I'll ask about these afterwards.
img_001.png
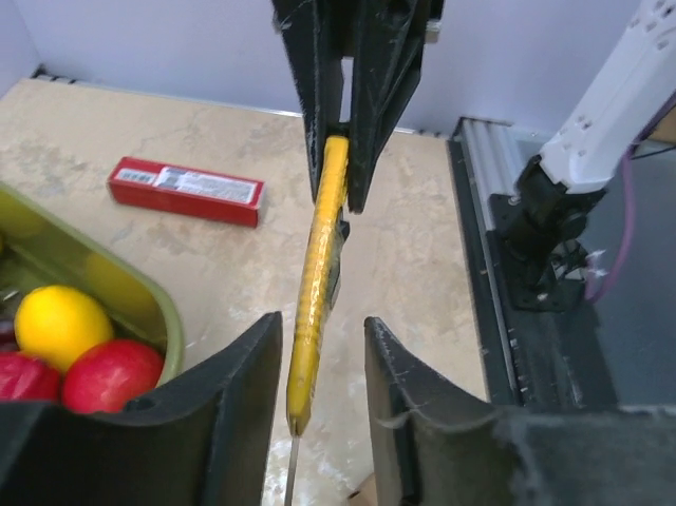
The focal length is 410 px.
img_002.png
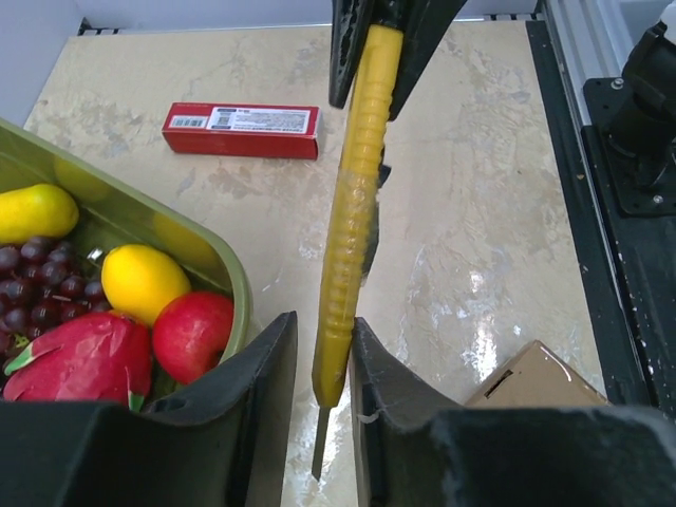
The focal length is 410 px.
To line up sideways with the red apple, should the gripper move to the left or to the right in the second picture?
left
